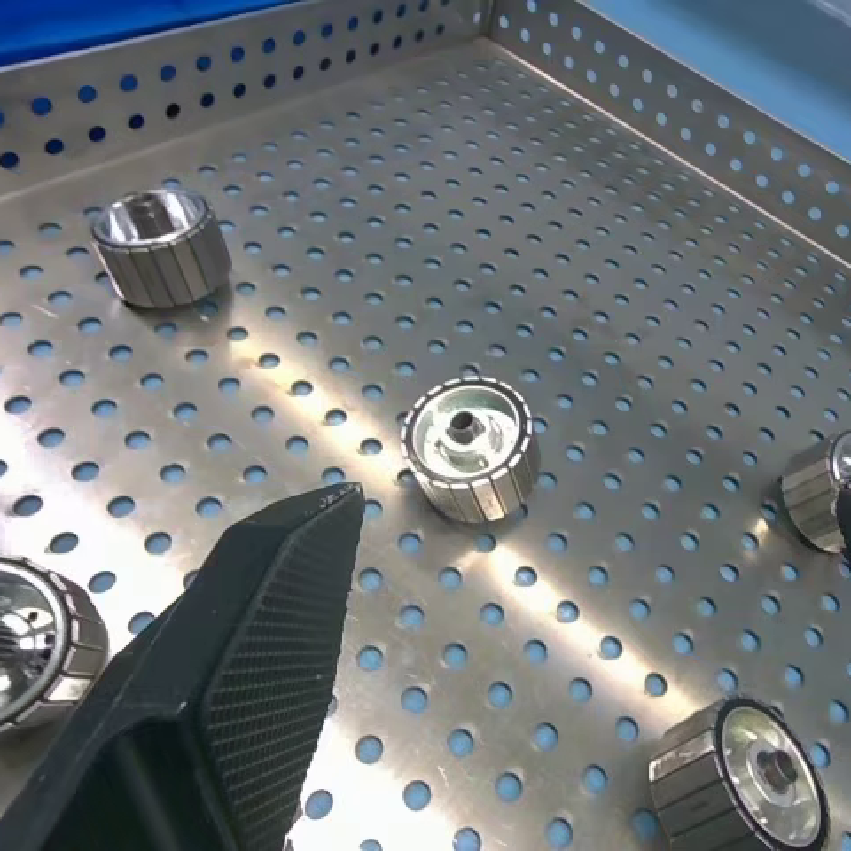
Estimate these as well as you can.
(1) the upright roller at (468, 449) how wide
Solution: The upright roller at (468, 449): about 36 mm.
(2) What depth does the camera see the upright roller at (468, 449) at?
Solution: The camera is 200 mm from the upright roller at (468, 449).
